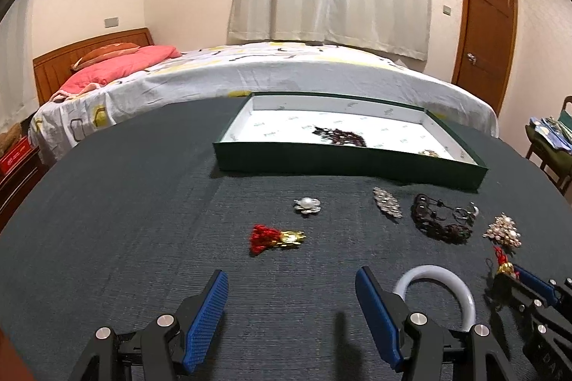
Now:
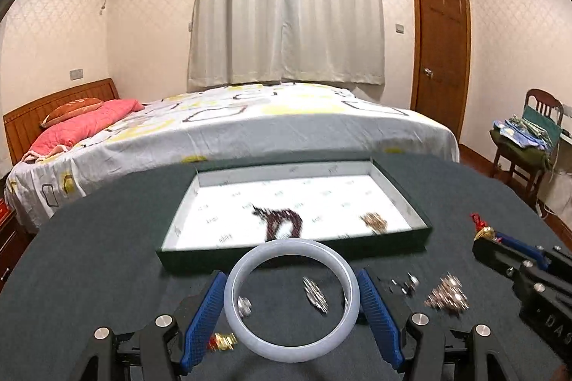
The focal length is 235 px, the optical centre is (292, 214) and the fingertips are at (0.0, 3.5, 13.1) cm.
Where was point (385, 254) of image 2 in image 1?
[444, 185]
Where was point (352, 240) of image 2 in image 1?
[418, 158]
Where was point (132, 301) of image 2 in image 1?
[175, 199]
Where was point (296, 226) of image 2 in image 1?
[361, 145]
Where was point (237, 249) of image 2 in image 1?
[308, 145]
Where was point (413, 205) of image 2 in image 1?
[467, 150]
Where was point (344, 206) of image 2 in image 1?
[402, 141]
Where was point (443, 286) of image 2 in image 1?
[499, 223]
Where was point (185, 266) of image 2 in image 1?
[244, 164]
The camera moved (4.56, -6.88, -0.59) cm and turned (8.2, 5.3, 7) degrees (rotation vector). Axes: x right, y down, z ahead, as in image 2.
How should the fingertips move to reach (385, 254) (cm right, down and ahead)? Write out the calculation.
Same point in image 1: (444, 185)
Lens distortion: too large to triangulate
Depth ~ 26.3 cm
Right of the camera ~ 11.1 cm
Down from the camera ~ 4.9 cm
From the fingertips = (right, down, depth) - fingertips = (11.1, 4.9, 26.3) - (0.0, 3.5, 13.1) = (11.1, 1.4, 13.2) cm
Between the fingers? no
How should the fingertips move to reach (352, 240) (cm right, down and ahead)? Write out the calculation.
Same point in image 1: (418, 158)
Lens distortion: too large to triangulate
Depth ~ 24.2 cm
Right of the camera ~ 6.3 cm
Down from the camera ~ 2.8 cm
From the fingertips = (right, down, depth) - fingertips = (6.3, 2.8, 24.2) - (0.0, 3.5, 13.1) = (6.3, -0.7, 11.1) cm
Between the fingers? no
